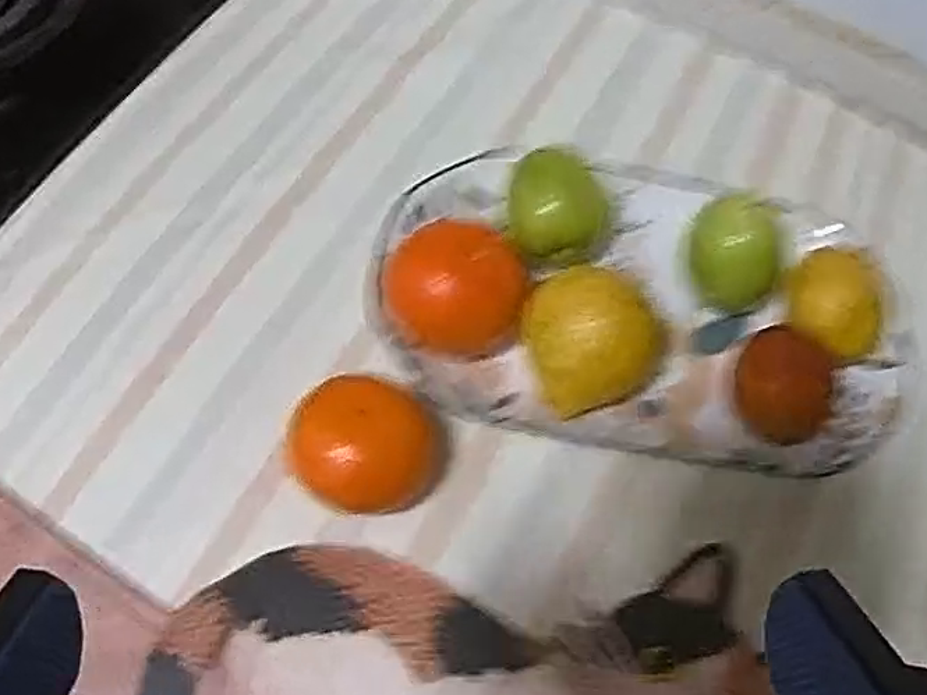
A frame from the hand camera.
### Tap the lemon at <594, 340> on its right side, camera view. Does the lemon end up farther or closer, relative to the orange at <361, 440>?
closer

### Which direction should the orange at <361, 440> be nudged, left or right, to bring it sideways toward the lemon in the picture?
right

